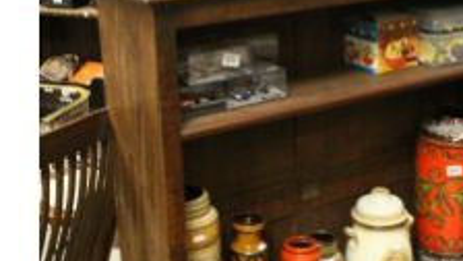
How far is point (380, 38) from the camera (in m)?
1.77
